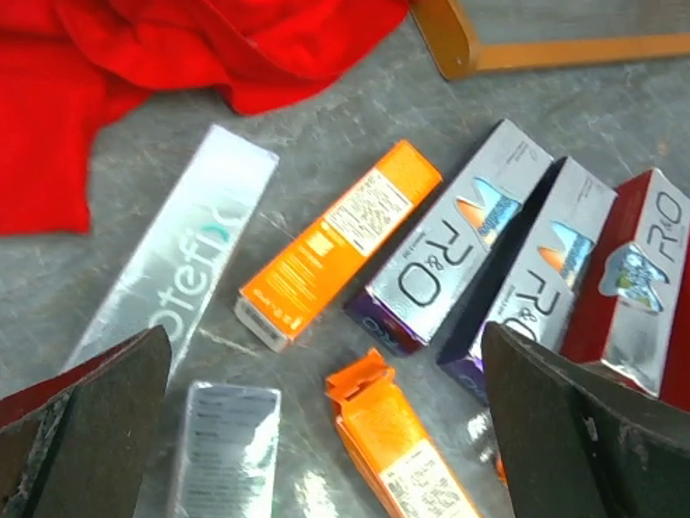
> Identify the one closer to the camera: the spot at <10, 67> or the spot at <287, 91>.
spot at <10, 67>
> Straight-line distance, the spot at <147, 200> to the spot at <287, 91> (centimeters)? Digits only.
12.7
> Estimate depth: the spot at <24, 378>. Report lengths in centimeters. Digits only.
26.7
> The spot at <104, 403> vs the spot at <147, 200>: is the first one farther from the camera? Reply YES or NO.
NO
